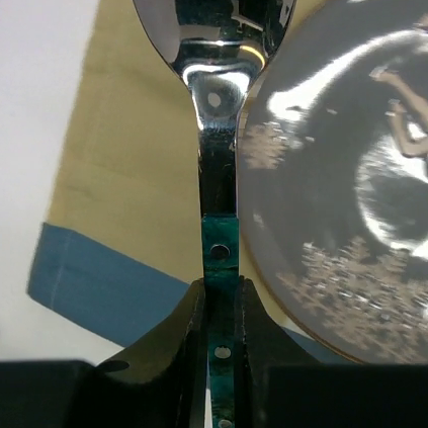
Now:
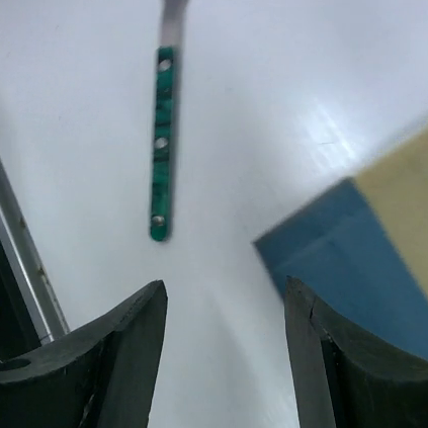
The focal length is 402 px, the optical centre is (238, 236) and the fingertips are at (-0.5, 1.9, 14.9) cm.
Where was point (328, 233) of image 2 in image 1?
[61, 261]
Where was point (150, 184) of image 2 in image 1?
out of view
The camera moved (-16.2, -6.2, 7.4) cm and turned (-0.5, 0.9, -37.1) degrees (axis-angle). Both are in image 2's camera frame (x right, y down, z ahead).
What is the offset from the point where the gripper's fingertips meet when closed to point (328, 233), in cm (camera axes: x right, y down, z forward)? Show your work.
Same point in image 1: (61, 261)
Lens distortion: small
Corrected for the turn = (61, 261) rotated by (0.5, -0.9, 37.1) degrees = (76, 143)
Parallax in x = 76 - 328 = -252 px
Pixels from centre = 76 - 238 = -162 px
Depth = (focal length * move right - pixels from centre * move ahead) / parallax = (402 * (-16.2) - (-162) * 7.4) / (-252) = (-6512.4 - (-1198.8)) / (-252) = -5313.6 / (-252) = 21.1 cm
Right of the camera = (x - centre x) * depth / focal length = (328 - 238) * 21.1 / 402 = 4.7 cm
Down from the camera = (y - centre y) * depth / focal length = (233 - 236) * 21.1 / 402 = -0.2 cm
Offset = (right, down, depth) - fingertips = (4.7, -0.2, 21.1) - (-0.5, 1.9, 14.9) = (5.2, -2.1, 6.2) cm
Is that point where the fingertips would close? no
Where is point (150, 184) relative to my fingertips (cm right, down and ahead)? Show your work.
Same point in image 1: out of view, so can't triangulate
Depth by eye ~ 24.1 cm
Right of the camera = (x - centre x) * depth / focal length = (150 - 238) * 24.1 / 402 = -5.3 cm
Down from the camera = (y - centre y) * depth / focal length = (184 - 236) * 24.1 / 402 = -3.1 cm
Offset = (right, down, depth) - fingertips = (-5.3, -3.1, 24.1) - (-0.5, 1.9, 14.9) = (-4.8, -5.0, 9.2) cm
Is that point where the fingertips would close? no
